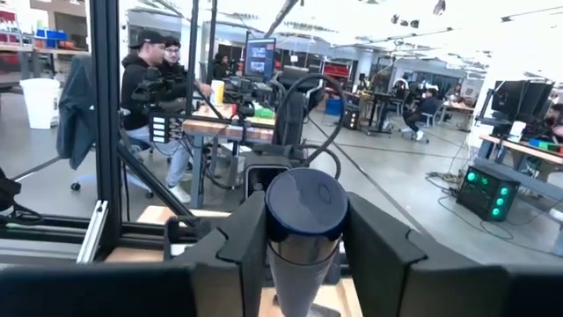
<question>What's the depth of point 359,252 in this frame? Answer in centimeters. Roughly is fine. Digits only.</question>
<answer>9</answer>
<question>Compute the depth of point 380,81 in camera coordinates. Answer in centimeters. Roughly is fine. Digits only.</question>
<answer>561</answer>
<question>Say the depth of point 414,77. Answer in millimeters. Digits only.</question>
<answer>5525</answer>
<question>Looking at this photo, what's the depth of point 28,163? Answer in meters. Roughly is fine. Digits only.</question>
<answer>2.80</answer>
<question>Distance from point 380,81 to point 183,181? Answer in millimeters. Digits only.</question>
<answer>4520</answer>
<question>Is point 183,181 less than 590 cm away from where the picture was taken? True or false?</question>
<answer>true</answer>
